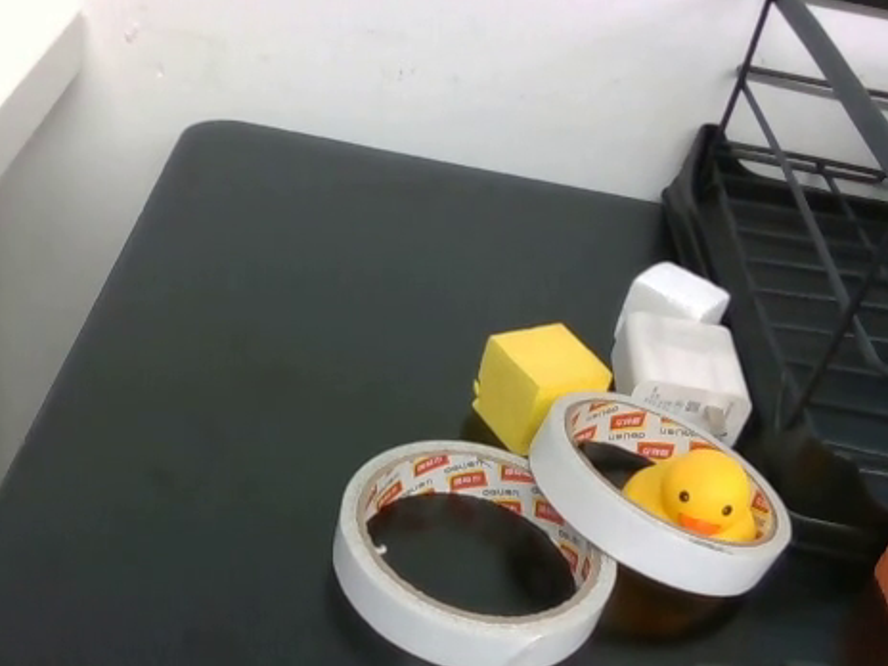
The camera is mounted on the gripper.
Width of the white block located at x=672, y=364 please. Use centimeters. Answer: Approximately 6 centimeters.
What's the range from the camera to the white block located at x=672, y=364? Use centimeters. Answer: Approximately 48 centimeters.
